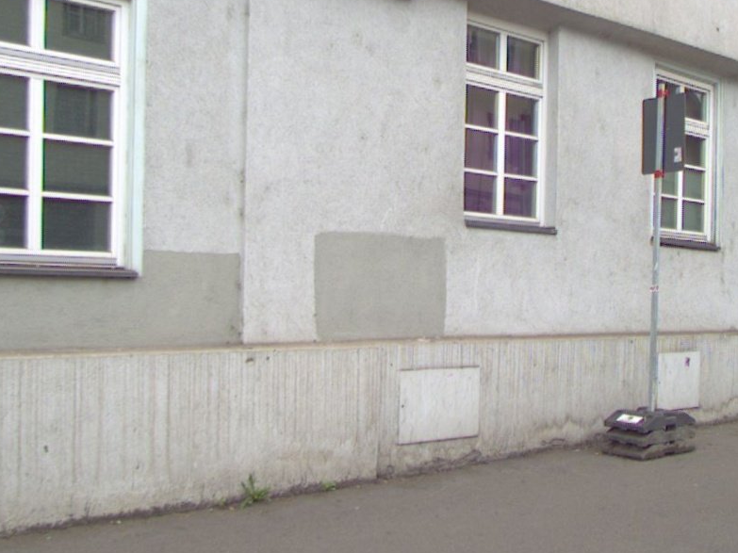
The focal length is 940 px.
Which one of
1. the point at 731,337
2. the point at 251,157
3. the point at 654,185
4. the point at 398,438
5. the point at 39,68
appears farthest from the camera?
the point at 731,337

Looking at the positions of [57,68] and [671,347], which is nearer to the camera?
[57,68]

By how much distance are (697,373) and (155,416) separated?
5.76 m

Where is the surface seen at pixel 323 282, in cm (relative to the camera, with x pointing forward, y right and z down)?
(641, -31, 4)

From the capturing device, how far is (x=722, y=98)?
9.68 metres

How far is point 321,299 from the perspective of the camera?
21.1ft

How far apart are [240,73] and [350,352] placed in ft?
6.28

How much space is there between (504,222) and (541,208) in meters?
0.70

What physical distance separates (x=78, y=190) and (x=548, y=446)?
4.25 metres

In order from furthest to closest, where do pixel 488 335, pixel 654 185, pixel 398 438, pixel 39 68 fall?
pixel 654 185 → pixel 488 335 → pixel 398 438 → pixel 39 68

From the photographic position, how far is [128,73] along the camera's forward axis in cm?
570

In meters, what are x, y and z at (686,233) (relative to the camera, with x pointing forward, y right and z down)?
(9.31, 3.19, -0.41)

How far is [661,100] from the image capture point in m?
7.85

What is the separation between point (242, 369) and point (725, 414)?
5.74m

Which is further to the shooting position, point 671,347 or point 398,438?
point 671,347

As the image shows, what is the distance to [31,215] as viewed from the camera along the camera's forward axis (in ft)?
17.5

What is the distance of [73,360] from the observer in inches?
206

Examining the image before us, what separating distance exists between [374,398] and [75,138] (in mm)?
2571

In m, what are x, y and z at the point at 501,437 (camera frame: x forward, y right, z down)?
(7.36, 1.06, 1.23)

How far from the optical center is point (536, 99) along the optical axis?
8086 mm

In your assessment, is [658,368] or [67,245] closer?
[67,245]

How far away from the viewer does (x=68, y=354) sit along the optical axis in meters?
5.20

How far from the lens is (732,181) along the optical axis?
31.9 feet
